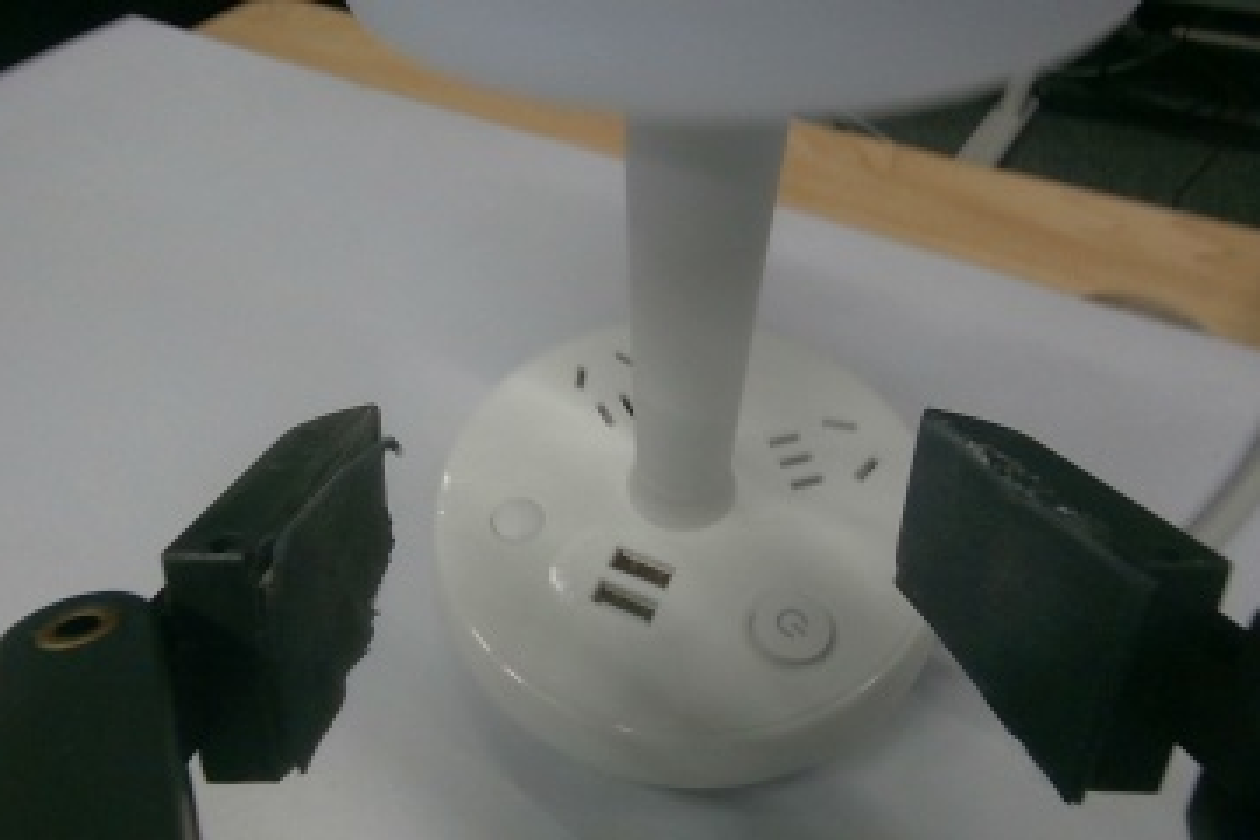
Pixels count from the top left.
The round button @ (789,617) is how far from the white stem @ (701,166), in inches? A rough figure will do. Roughly 4 inches in a straight line.
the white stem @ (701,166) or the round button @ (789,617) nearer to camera The white stem, by the look of it.
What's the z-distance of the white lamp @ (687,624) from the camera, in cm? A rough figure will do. I'd estimate 15 centimeters.
